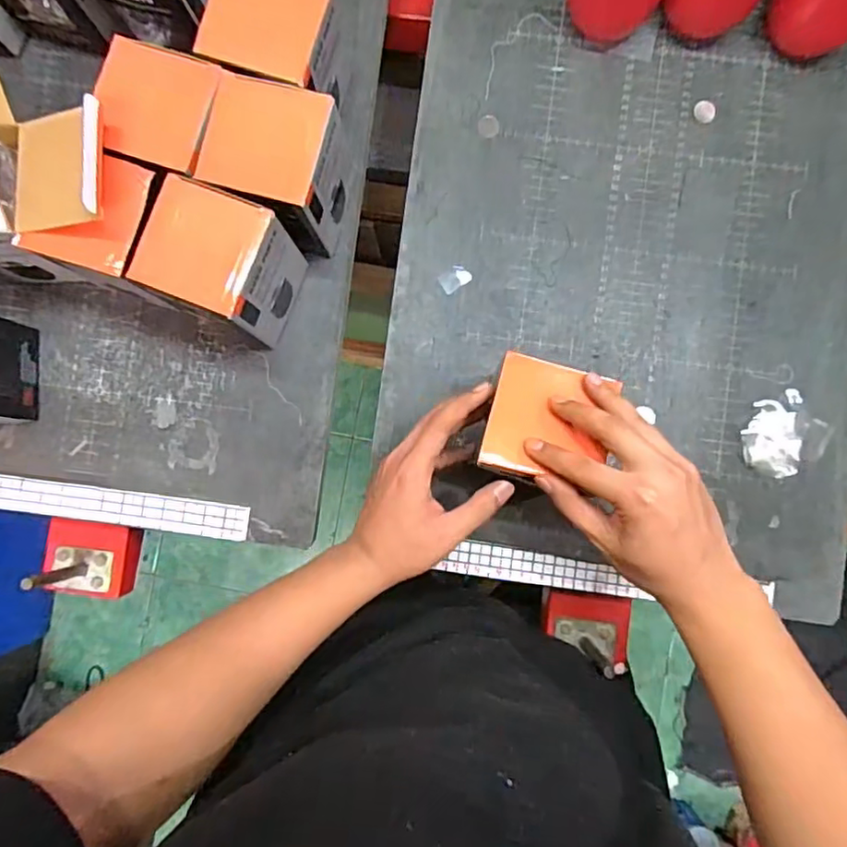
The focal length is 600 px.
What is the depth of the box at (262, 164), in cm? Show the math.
Edge pixels: (331, 97), (294, 239)
True size ≈ 12.5 cm
Apparent size = √((331 − 294)² + (239 − 97)²) = 147 px
Distance = focal length × true size ÷ apparent size = 600 × 12.5 ÷ 147 = 51.0 cm
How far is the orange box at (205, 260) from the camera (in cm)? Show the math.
Edge pixels: (144, 224), (300, 289)
True size ≈ 14.6 cm
Apparent size = √((300 − 144)² + (289 − 224)²) = 169 px
Distance = focal length × true size ÷ apparent size = 600 × 14.6 ÷ 169 = 51.8 cm
